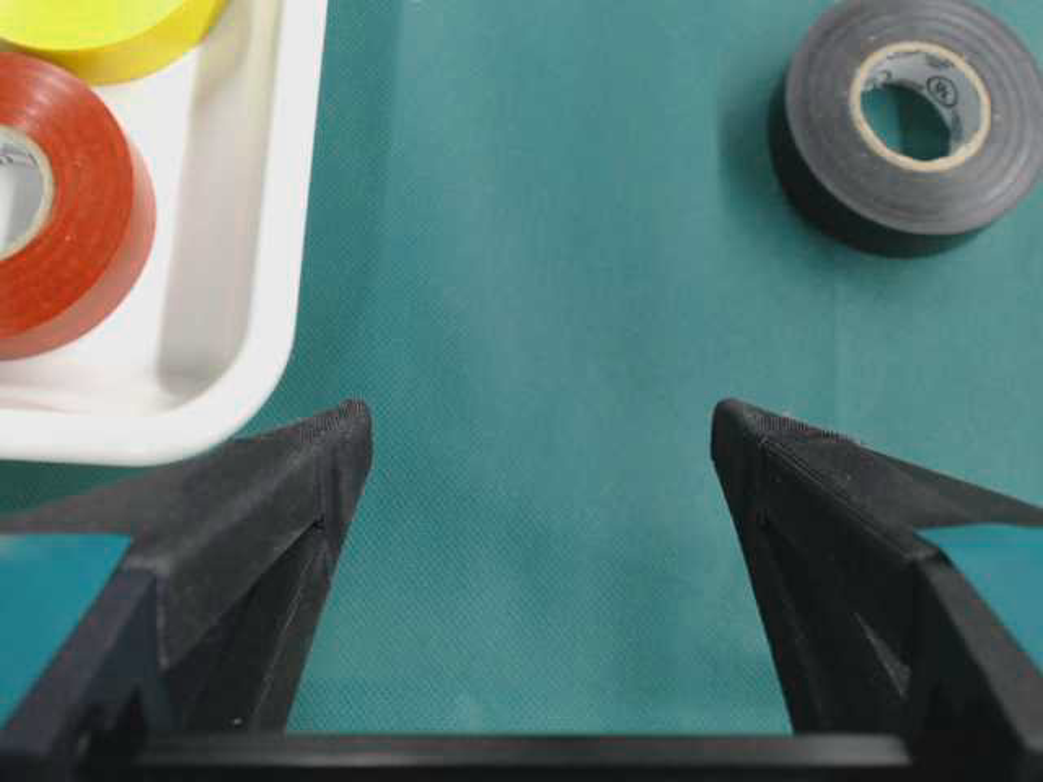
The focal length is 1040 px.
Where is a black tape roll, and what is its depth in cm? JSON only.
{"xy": [942, 49], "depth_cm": 27.2}
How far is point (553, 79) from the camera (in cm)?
28.5
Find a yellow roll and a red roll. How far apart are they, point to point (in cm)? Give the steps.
Yellow roll: at (110, 41), depth ≈ 25.9 cm
Red roll: at (82, 261), depth ≈ 24.7 cm
Difference in the image plane ≈ 5.7 cm
Depth difference = 25.9 − 24.7 = 1.2 cm
Distance = √(difference in the image plane² + depth difference²) = √(5.7² + 1.2²) = 5.8 cm
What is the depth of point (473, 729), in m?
0.24
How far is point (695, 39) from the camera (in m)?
0.29
